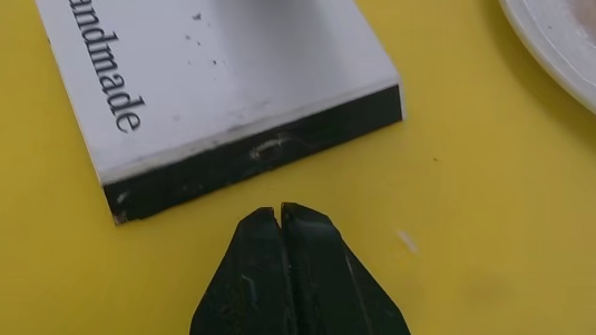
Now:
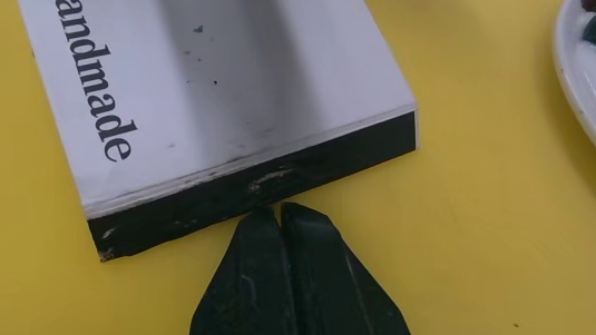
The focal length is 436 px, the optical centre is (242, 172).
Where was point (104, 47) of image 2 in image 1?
moved
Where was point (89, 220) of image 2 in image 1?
moved
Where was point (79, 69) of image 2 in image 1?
moved
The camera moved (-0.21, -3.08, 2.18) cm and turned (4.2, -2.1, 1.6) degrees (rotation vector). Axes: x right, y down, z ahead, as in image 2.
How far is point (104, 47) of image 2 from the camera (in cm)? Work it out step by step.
Match in image 1: it moved, so can't triangulate
Estimated depth ≈ 9.6 cm
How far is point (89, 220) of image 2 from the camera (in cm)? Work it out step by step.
Match in image 1: it moved, so can't triangulate
Estimated depth ≈ 8.4 cm
